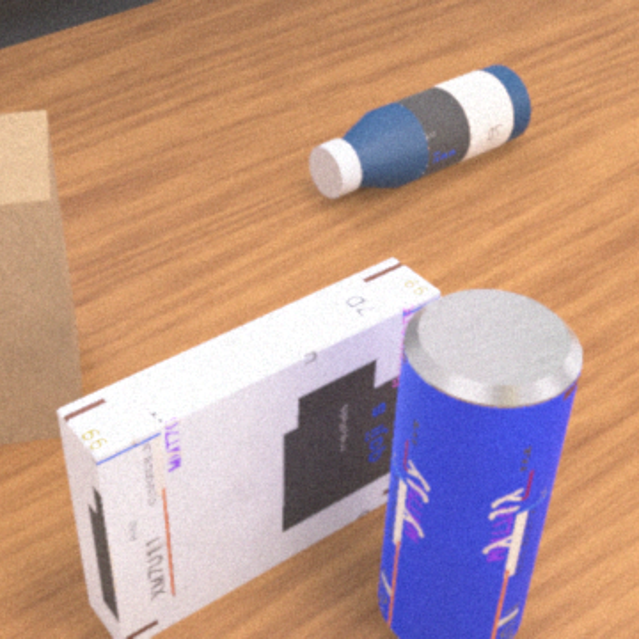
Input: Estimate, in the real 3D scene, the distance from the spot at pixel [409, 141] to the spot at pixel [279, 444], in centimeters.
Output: About 27.4 cm.
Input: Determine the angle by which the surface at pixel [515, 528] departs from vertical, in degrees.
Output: About 0 deg.
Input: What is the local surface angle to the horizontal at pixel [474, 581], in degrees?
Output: About 90 deg.
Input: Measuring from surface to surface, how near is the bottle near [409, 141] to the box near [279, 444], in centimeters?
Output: About 17.7 cm.
